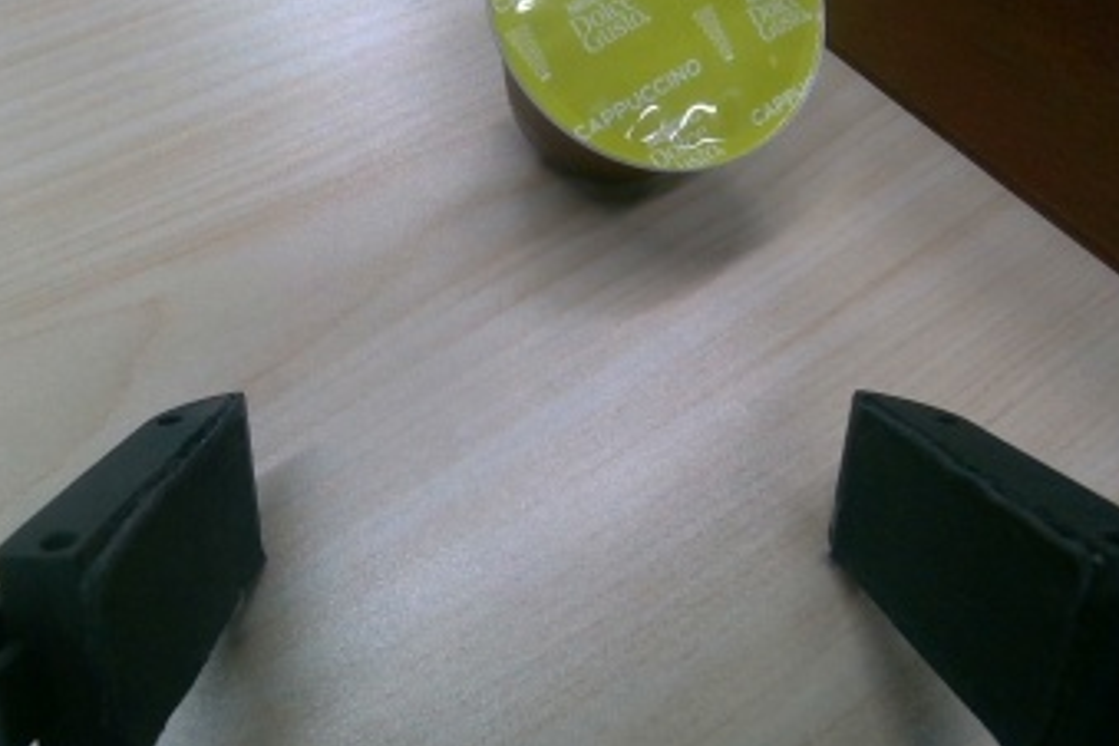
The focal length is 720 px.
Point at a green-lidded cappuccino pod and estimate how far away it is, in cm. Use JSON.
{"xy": [661, 77], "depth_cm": 10.9}
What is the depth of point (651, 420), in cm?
11.6
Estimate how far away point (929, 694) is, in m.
0.098
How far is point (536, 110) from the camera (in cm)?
10.8
